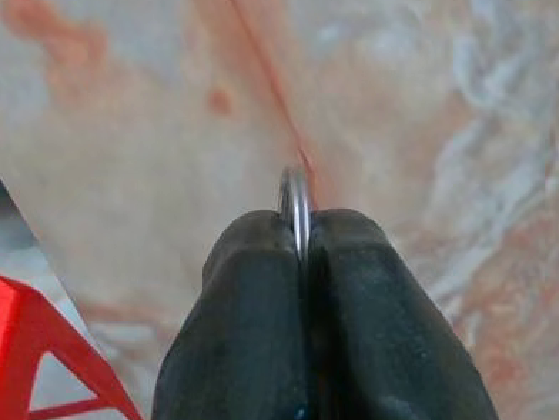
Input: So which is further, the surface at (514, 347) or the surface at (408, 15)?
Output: The surface at (514, 347)
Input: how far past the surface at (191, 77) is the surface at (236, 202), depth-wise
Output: Around 4.2 cm
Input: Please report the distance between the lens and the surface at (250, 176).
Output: Around 28.7 cm
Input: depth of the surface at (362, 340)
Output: Around 6.1 cm
